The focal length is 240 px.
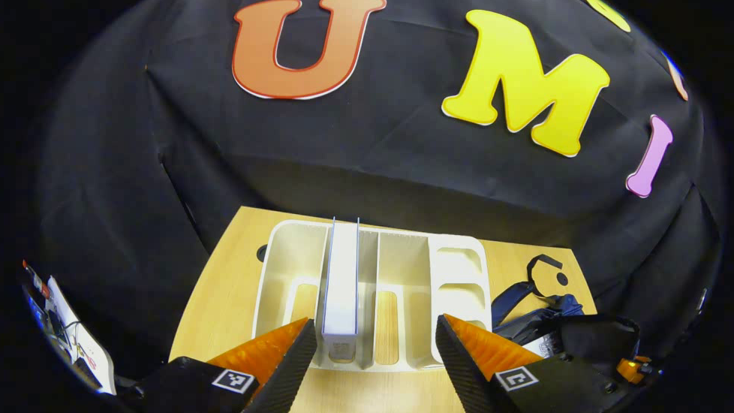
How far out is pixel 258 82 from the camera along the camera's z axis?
376 mm

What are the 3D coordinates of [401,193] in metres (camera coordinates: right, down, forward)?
(0.077, -0.033, 0.522)

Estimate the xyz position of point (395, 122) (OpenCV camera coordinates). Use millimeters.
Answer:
(51, -181, 421)

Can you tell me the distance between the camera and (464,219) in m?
0.555

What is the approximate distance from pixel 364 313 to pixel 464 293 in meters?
0.190

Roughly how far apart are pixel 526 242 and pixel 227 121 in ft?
2.875

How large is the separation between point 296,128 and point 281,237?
25.3 centimetres

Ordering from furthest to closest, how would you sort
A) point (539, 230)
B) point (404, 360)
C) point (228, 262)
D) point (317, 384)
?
point (539, 230) > point (228, 262) > point (404, 360) > point (317, 384)

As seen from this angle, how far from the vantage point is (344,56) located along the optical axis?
0.340 m

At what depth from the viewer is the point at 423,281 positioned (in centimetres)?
34.8

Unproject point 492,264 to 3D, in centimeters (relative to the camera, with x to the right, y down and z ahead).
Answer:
(32.8, 16.8, 54.2)

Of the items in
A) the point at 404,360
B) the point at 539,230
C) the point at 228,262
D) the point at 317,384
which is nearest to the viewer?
the point at 317,384

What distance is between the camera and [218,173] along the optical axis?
55.0 centimetres

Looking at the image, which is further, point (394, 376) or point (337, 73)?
point (337, 73)

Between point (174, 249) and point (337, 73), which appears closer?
point (337, 73)

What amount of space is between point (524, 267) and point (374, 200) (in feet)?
1.525

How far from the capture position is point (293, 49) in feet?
1.088

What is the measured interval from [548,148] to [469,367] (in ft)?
1.683

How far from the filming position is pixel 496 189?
0.475 metres

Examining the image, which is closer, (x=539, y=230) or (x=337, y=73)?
(x=337, y=73)

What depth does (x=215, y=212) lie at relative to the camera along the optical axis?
2.165 ft

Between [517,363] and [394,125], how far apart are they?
17.33 inches

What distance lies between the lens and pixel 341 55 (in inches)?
13.33
